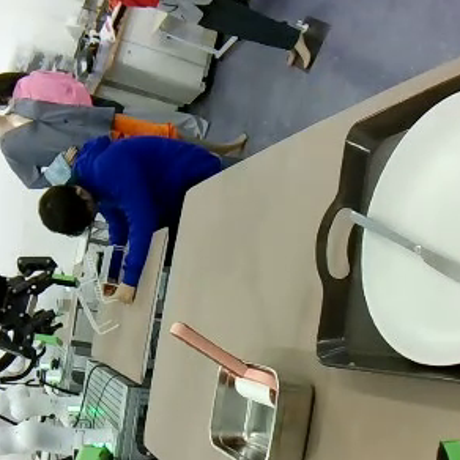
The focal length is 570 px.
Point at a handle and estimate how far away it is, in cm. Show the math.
Position in the image: (178, 328)
Endpoints: (172, 324), (244, 372)
Size in the image = √((244 − 172)² + (372 − 324)²) = 87 px
True size ≈ 10.8 cm
Distance = focal length × true size ÷ size in the image = 570 × 10.8 ÷ 87 = 70.8 cm
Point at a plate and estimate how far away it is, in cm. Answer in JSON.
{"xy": [440, 194], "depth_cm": 53.3}
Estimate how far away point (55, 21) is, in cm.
461.0
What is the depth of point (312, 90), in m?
2.748
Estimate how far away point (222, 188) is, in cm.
108.9
